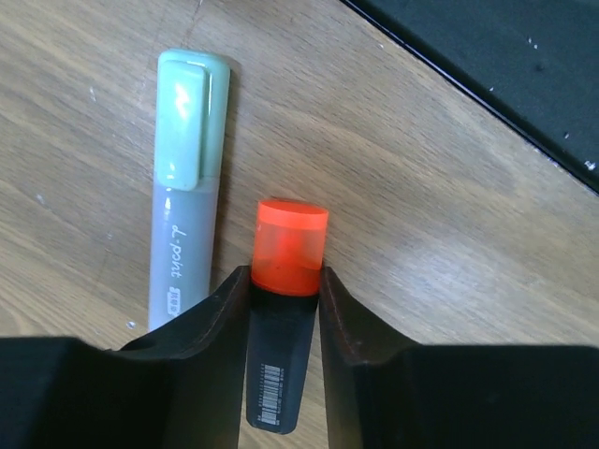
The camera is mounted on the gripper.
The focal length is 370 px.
Quick one: depth of the surface at column 80, row 182? Reply in plain English.
=> I'd estimate 14.5 centimetres.
Give me the range from the camera to the surface at column 316, row 270. Reply in plain English.
=> The depth is 13.5 centimetres.
What is the depth value of the surface at column 8, row 143? Reply in plain English.
=> Looks like 14.1 centimetres.
I want to know how far the surface at column 260, row 237 is from the camera. Reply in plain English.
=> Estimated at 13.1 centimetres.
